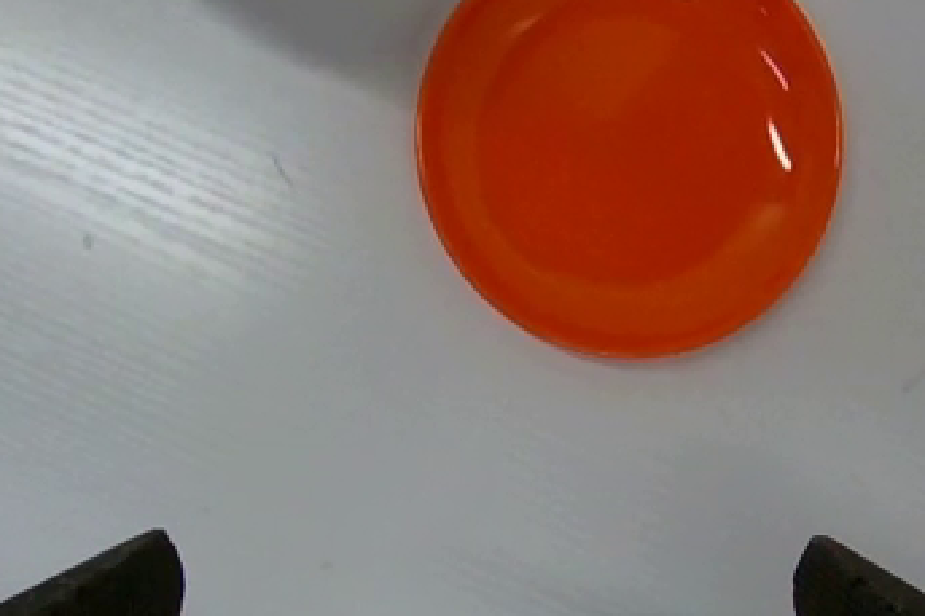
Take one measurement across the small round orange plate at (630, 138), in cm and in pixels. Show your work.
True size ≈ 15.2 cm
Opposite edges: (415, 139), (842, 139)
Size in the image = 842 − 415 = 427 px
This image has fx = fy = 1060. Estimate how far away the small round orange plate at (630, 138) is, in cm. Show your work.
Depth = focal length × true size / size in the image = 1060 × 15.2 / 427 = 37.7 cm
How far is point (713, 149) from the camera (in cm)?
37.8
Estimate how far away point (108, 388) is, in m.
0.371
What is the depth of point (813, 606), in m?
0.139
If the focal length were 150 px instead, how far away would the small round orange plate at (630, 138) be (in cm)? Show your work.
Depth = focal length × true size / size in the image = 150 × 15.2 / 427 = 5.3 cm
